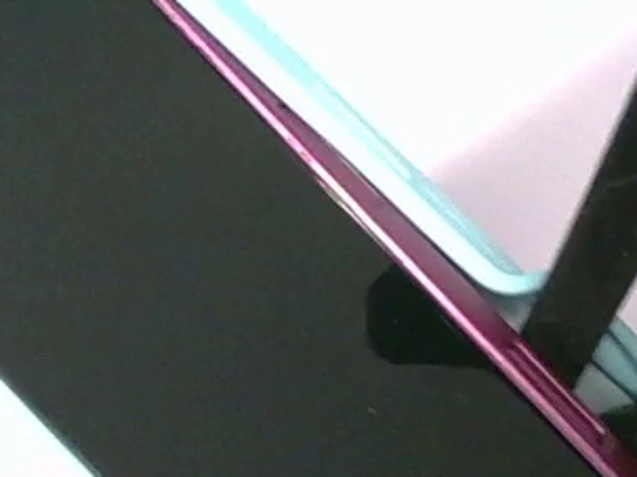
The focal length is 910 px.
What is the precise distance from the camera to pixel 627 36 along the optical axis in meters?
0.377

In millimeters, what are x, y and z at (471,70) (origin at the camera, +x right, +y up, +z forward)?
(63, 68, 370)

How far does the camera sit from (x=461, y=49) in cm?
36.8

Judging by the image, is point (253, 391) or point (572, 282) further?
point (253, 391)

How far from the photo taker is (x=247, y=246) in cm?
12.3

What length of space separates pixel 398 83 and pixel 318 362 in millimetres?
256

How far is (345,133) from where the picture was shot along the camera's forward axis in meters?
0.119

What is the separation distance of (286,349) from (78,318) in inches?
1.37

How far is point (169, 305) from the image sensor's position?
0.133 m

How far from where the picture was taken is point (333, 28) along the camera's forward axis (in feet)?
1.179

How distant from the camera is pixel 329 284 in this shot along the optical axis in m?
0.120

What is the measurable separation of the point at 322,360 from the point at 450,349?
19mm

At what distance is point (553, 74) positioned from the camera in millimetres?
376

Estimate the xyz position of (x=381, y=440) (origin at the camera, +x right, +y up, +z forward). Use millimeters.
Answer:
(9, -28, 125)

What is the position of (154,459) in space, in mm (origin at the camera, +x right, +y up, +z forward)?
(-25, -34, 146)

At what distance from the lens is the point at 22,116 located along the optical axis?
0.132 m

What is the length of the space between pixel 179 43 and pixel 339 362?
4.5 cm

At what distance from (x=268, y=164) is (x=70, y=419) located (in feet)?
0.201

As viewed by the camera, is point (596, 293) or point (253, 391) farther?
point (253, 391)

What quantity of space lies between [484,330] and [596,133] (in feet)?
0.967
